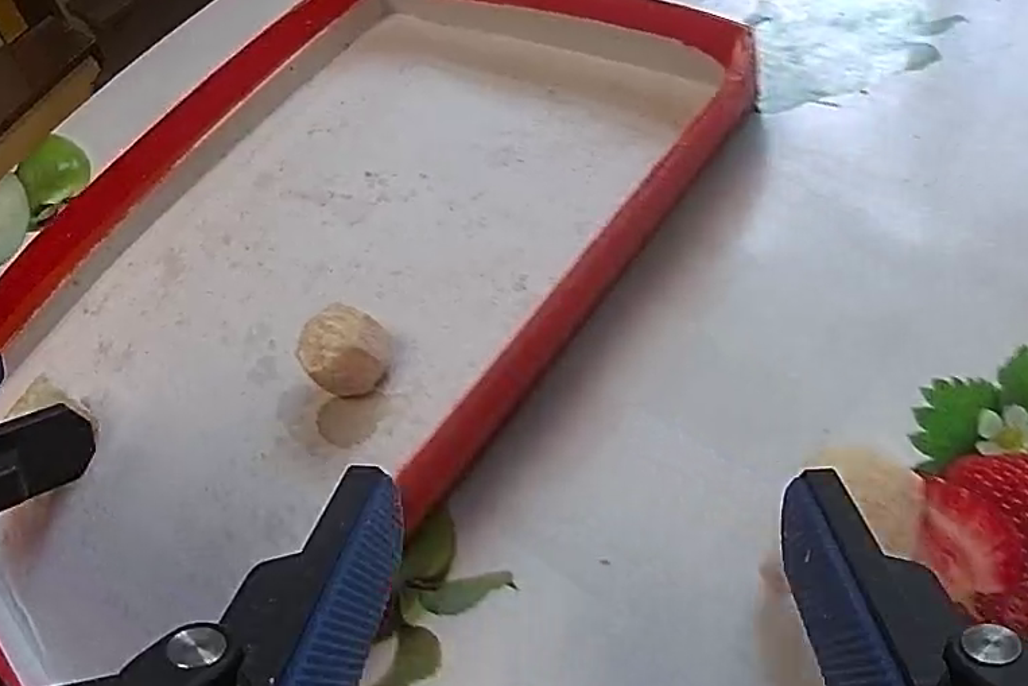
Before I do anything, I need to know how wide the rounded tan block at column 344, row 349 is. Report lengths in m. No need to be exact.
0.03 metres.
